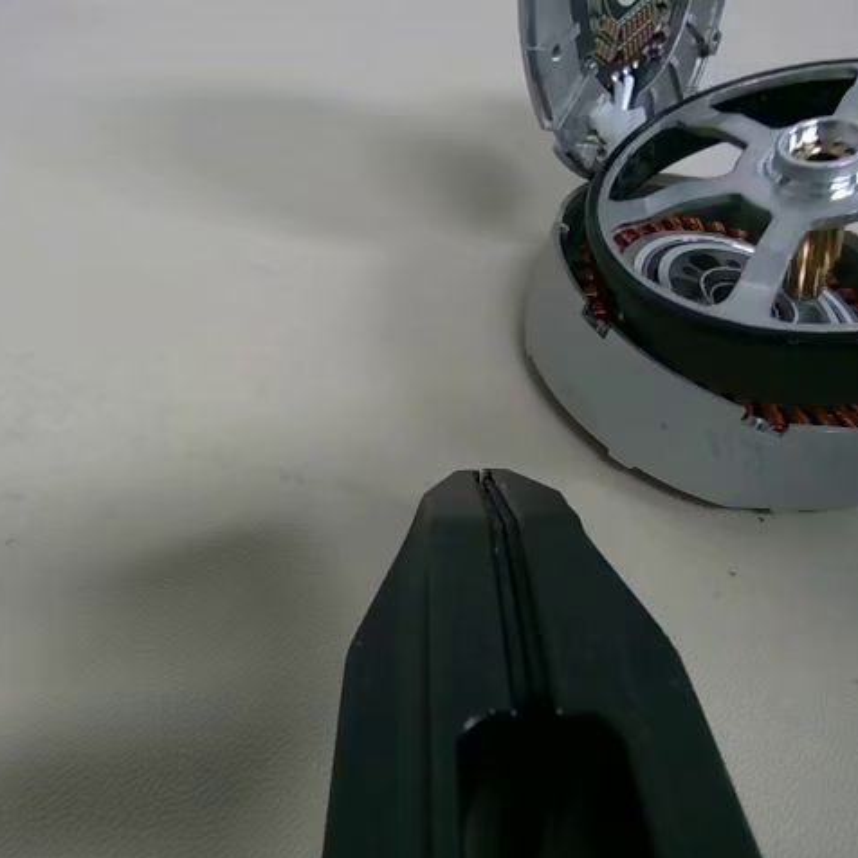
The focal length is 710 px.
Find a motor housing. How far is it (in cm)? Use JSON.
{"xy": [714, 424], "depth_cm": 12.7}
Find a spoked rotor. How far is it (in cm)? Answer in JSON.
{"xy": [801, 235], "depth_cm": 11.6}
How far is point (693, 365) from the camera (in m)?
0.12
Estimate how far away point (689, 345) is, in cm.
11.8
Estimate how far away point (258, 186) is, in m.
0.19
